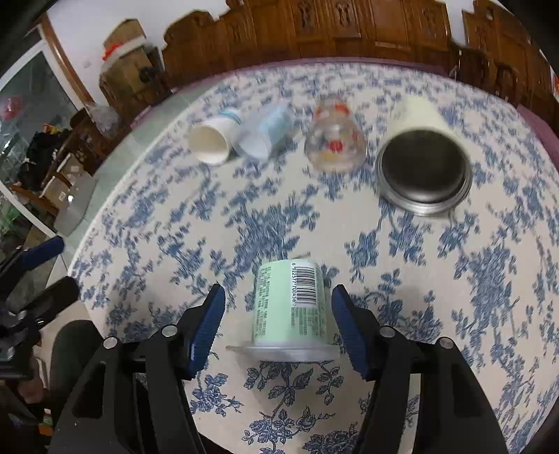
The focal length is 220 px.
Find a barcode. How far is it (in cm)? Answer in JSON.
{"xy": [303, 275], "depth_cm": 13.1}
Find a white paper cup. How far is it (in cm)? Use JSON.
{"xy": [212, 139], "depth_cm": 27.5}
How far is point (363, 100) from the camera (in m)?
0.312
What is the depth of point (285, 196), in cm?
23.1
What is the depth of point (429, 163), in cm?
16.6
